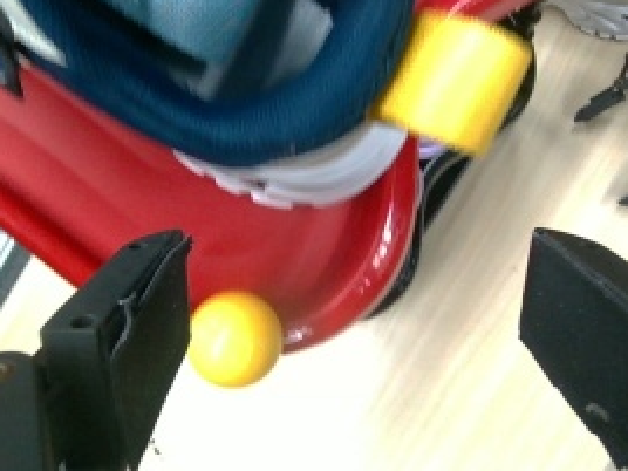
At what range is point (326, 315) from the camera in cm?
18.6

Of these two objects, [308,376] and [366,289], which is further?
[308,376]

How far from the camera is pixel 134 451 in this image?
0.243 ft

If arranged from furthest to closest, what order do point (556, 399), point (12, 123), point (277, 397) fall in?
point (277, 397)
point (556, 399)
point (12, 123)

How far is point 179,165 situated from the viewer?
0.594ft

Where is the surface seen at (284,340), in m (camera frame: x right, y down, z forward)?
(-0.011, 0.039, 0.187)

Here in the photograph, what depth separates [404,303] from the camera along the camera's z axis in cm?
48.9

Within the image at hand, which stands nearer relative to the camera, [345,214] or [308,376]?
[345,214]

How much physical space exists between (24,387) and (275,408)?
1.539 feet

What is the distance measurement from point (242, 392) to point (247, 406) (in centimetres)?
1.4

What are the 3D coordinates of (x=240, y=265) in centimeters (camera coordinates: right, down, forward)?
(-2.8, 1.1, 19.0)

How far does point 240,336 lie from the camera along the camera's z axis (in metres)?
0.157

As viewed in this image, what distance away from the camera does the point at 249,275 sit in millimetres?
191

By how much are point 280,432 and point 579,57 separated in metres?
0.461

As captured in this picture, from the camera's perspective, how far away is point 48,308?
559mm

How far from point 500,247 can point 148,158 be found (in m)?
0.380

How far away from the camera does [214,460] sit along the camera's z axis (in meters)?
0.511

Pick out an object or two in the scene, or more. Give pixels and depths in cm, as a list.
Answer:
- yellow ball [235, 338]: 15.7 cm
